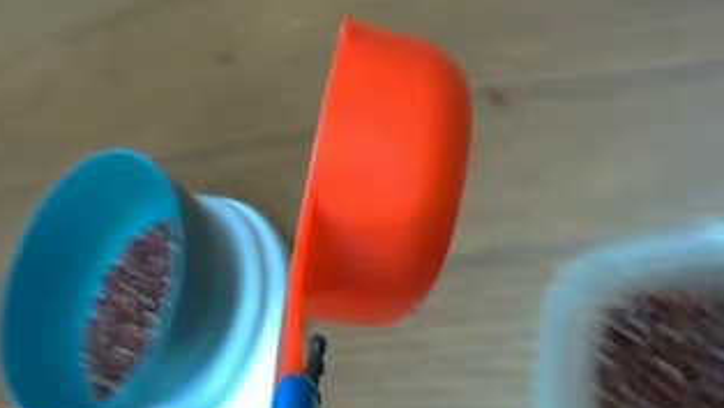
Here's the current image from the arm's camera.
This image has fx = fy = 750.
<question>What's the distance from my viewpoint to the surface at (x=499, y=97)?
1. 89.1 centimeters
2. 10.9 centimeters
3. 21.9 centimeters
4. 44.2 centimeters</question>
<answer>4.</answer>
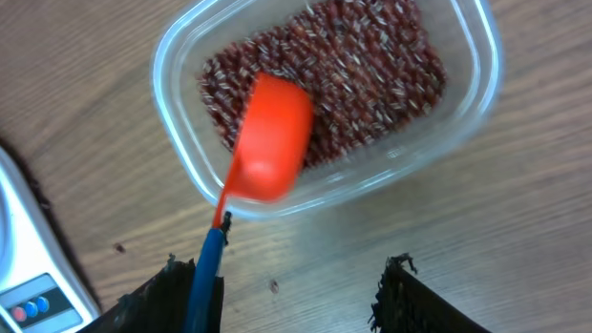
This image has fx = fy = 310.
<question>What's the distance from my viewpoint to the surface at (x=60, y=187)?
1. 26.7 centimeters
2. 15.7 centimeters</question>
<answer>1.</answer>
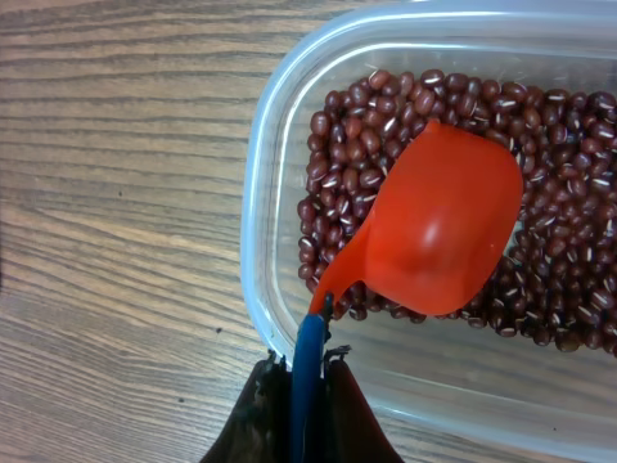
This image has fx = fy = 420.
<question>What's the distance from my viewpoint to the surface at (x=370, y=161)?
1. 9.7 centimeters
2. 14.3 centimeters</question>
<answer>2.</answer>
